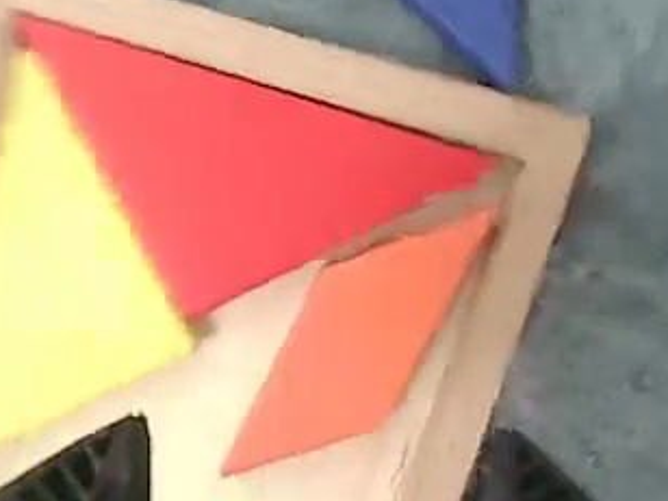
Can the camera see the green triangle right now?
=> No
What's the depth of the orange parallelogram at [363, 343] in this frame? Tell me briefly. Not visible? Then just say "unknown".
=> Roughly 0.195 m.
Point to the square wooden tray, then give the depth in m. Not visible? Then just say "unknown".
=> [265, 63], 0.189 m
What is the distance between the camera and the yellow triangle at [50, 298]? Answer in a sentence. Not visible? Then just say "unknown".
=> I'd say 0.194 m.
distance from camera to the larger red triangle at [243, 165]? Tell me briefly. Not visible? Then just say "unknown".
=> Close to 0.191 m.
